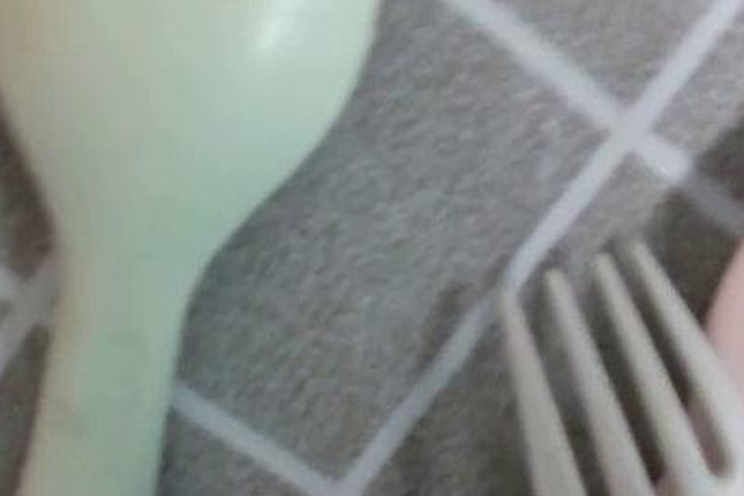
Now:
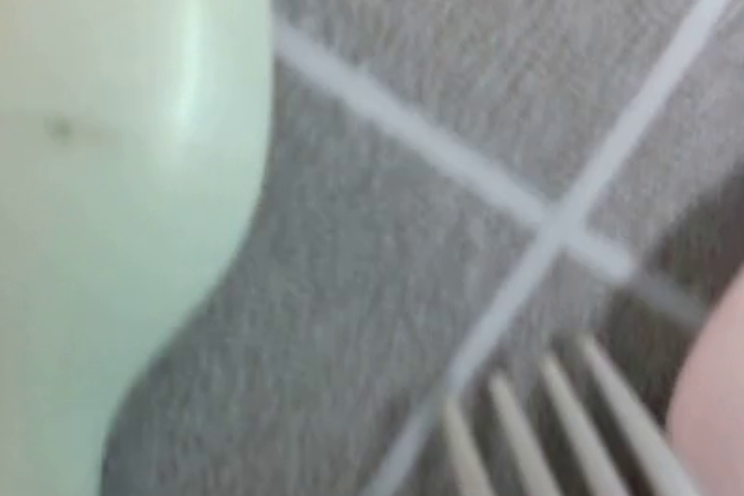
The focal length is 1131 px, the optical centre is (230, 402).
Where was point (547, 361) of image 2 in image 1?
[602, 263]
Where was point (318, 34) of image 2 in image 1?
out of view
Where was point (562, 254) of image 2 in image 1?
[629, 158]
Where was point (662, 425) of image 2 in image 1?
[704, 328]
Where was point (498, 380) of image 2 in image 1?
[555, 277]
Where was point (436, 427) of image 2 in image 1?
[495, 319]
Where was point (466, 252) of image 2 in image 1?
[540, 149]
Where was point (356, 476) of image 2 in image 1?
[414, 359]
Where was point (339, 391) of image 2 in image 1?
[407, 275]
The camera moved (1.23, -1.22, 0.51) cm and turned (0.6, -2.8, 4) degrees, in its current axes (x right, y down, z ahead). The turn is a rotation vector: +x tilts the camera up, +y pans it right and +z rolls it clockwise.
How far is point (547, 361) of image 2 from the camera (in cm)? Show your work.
In image 1: (602, 263)
Lens distortion: small
Without the rotation = (602, 263) rotated by (-0.6, 2.8, -4) degrees = (653, 245)
Shift in y = 245 - 361 = -116 px
Pixels from centre = 245 - 402 = -157 px
Depth = (focal length · move down - pixels from centre · move ahead) / shift = (1131 · (-1.22) - (-157) · 0.51) / (-116) = (-1379.82 - (-80.07)) / (-116) = -1299.75 / (-116) = 11.2 cm
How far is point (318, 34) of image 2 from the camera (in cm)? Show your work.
In image 1: out of view, so can't triangulate
Depth by eye ≈ 10.1 cm
